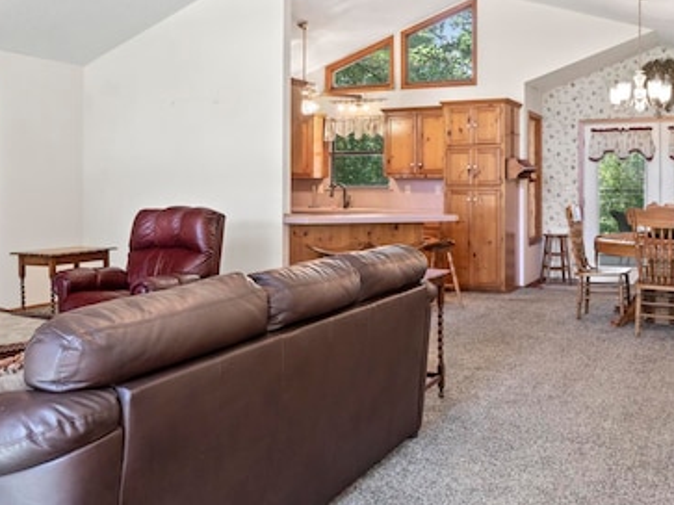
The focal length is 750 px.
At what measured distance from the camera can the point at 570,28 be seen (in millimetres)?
8234

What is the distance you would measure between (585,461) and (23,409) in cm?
231

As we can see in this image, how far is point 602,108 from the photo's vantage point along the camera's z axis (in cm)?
894

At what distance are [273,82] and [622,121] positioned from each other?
4631mm

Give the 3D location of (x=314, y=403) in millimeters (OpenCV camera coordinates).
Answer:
(-69, 481, 2381)

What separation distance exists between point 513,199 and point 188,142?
3759mm

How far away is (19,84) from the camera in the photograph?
692 cm

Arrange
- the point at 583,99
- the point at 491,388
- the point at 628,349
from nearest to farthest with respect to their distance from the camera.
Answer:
the point at 491,388
the point at 628,349
the point at 583,99

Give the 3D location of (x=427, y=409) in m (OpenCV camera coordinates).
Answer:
(0.47, 0.80, 3.80)

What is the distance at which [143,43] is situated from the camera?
7156 mm

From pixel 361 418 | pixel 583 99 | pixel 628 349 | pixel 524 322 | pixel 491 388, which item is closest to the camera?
pixel 361 418

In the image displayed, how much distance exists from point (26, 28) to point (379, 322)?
16.6 ft

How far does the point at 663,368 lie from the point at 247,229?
3.60 meters

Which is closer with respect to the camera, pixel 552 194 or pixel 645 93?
pixel 645 93

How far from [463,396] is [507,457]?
95cm

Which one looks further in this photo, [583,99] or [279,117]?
[583,99]

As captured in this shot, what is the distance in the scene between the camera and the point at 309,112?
7.58 m

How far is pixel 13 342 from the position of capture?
3.25 metres

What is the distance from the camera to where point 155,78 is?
7122 millimetres

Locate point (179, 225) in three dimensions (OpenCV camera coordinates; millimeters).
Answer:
(-1106, -190, 5292)

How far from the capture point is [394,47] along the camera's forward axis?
9.21 m

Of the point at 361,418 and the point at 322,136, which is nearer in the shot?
the point at 361,418

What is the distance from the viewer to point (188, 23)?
692cm
